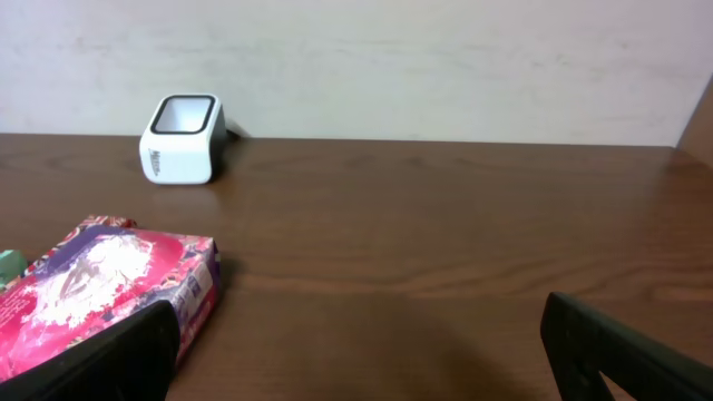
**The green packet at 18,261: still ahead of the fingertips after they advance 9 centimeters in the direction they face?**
yes

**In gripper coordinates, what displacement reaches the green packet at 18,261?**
Move 0.277 meters left, 0.098 meters down and 0.173 meters forward.

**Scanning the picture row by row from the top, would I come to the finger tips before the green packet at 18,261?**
No.

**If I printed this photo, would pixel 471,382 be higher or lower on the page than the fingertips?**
Pixel 471,382 is lower in the photo.

